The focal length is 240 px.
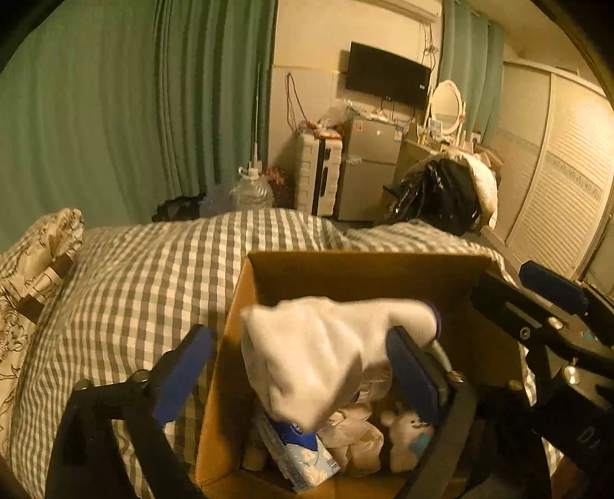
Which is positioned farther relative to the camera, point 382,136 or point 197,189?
point 197,189

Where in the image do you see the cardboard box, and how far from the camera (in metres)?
(384,269), 0.179 metres

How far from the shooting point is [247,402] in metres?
0.17

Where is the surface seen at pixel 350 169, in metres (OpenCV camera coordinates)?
(0.363, -0.651, 1.539)

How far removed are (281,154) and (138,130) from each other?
117.0 centimetres

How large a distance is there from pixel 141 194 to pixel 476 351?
1.87 m

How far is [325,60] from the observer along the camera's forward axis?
131.3cm

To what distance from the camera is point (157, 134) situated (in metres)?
1.48

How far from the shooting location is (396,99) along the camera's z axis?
148.1 cm

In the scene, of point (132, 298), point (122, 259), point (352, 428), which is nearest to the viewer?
point (352, 428)

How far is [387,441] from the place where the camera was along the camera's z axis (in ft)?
0.52

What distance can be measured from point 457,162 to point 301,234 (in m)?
0.98

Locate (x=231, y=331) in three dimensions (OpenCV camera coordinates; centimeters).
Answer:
(-4.5, 4.6, 15.0)

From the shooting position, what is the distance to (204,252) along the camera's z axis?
27.3 cm

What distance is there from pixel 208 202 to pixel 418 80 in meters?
1.98

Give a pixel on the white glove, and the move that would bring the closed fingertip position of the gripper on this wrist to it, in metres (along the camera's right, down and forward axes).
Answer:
(319, 353), offset (0.011, 0.012, -0.015)

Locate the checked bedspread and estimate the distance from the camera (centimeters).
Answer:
(134, 288), 20.8 centimeters

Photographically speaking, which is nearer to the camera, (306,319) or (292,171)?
(306,319)

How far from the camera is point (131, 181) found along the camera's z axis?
3.958 ft

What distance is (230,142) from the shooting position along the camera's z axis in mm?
1735
